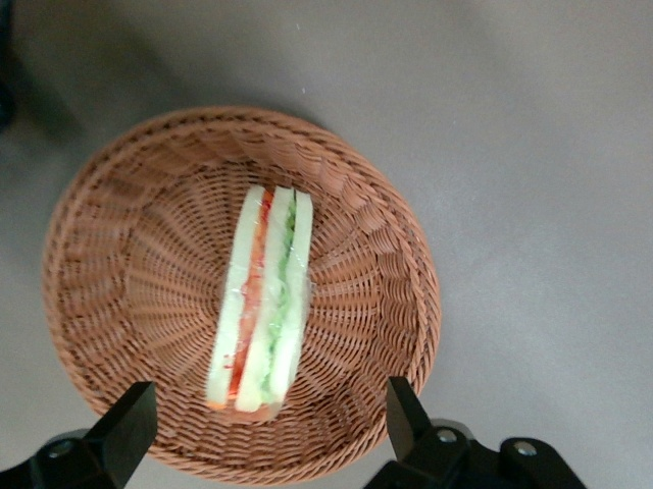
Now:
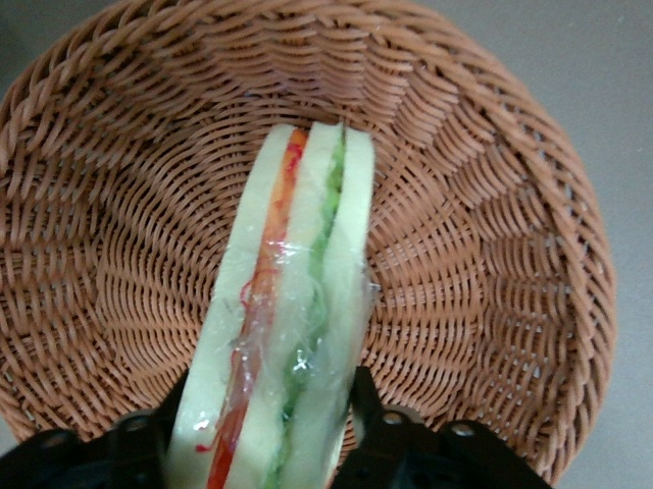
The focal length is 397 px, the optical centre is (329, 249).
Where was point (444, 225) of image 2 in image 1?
[352, 245]
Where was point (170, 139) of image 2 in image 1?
[178, 188]
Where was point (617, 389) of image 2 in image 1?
[471, 351]
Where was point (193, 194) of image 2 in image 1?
[192, 224]
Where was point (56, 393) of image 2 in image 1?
[98, 355]
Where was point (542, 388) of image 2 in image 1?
[406, 345]
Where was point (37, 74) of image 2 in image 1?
[101, 156]
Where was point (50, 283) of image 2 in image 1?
[96, 282]
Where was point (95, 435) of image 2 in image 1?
[124, 384]
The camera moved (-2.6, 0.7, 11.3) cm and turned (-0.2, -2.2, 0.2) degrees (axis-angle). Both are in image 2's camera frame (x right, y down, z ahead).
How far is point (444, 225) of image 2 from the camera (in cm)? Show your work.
In image 1: (352, 245)
Lens distortion: small
With the camera's turn undone = (352, 245) rotated by (0.2, 2.2, -0.2) degrees = (367, 243)
Shift in x = 367 - 444 = -77 px
Pixels from centre = 367 - 329 = 38 px
Depth = (focal length * move right - pixels from centre * move ahead) / shift = (397 * (-2.6) - 38 * 11.3) / (-77) = (-1032.2 - 429.4) / (-77) = -1461.6 / (-77) = 19.0 cm
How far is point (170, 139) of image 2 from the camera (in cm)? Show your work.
In image 1: (178, 188)
Lens distortion: small
With the camera's turn undone = (178, 188) rotated by (0.2, 2.2, -0.2) degrees = (195, 188)
Shift in y = 188 - 139 = 49 px
Pixels from centre = 188 - 249 = -61 px
Depth = (focal length * move down - pixels from centre * move ahead) / shift = (397 * 0.7 - (-61) * 11.3) / 49 = (277.9 - (-689.3)) / 49 = 967.2 / 49 = 19.7 cm
